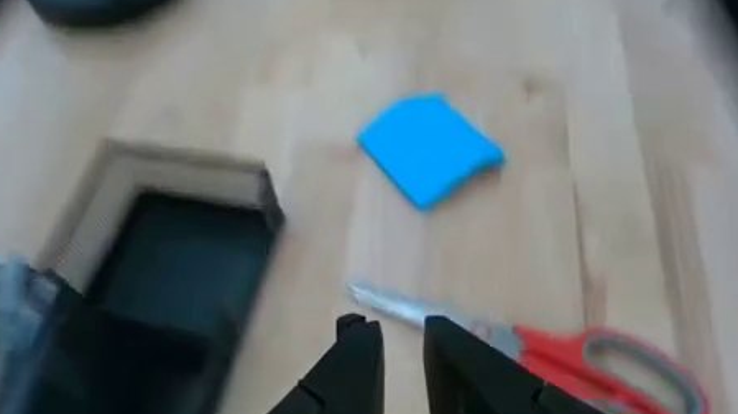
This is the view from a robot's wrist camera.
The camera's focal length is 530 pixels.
Estimate the depth separation of point (x=257, y=413) relative to point (x=25, y=368). 6.0 cm.
Estimate the depth separation of point (x=196, y=222) relative to point (x=87, y=377). 7.5 cm.
Estimate the depth separation of point (x=360, y=45) relative to point (x=401, y=291). 12.1 cm.
depth of point (x=599, y=211) 34.4 cm.
From point (x=257, y=413), how far is point (x=360, y=45)? 29.4 cm.
